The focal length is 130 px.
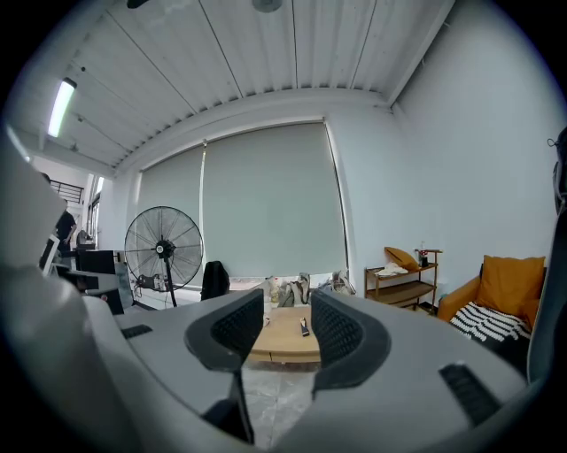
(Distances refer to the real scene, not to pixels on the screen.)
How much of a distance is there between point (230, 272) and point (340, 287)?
1.234 metres

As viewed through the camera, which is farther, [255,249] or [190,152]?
[190,152]

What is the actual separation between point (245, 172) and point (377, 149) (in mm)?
1616

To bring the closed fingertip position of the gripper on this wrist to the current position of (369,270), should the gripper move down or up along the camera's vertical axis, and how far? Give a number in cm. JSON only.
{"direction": "down", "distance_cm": 35.1}

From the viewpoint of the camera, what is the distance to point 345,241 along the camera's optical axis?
1405 millimetres

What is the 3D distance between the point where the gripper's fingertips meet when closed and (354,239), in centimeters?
128.5

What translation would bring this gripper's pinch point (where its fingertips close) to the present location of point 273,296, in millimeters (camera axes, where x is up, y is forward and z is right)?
(-656, 1175, -125)

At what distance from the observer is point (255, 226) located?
1497 mm

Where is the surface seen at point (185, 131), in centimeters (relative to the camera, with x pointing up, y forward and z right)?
(150.1, 152.8, -156.4)

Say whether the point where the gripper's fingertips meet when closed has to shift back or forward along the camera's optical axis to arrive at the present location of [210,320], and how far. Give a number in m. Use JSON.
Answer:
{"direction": "back", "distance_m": 0.050}

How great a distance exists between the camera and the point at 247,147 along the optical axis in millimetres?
1594

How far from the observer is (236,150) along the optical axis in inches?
63.15

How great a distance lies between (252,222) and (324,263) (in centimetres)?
91.9

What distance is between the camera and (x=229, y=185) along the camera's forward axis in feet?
5.148

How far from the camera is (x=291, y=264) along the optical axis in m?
1.432

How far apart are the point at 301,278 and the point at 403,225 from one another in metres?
1.229

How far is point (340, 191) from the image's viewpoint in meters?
1.442

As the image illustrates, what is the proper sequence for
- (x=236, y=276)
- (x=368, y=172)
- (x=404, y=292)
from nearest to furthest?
(x=404, y=292) < (x=368, y=172) < (x=236, y=276)

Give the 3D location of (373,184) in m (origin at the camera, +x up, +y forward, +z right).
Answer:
(0.453, 1.227, 0.912)

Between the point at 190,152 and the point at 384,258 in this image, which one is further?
the point at 190,152

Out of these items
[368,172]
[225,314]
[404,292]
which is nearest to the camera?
[225,314]

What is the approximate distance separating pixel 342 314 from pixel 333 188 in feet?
5.150

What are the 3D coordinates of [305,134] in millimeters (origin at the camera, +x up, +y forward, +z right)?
(1216, 1545, 248)

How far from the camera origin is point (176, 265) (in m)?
1.019

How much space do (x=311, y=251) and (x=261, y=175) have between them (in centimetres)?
105.9

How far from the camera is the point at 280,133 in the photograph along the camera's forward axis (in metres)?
1.573

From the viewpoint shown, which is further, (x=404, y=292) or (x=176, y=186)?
(x=176, y=186)
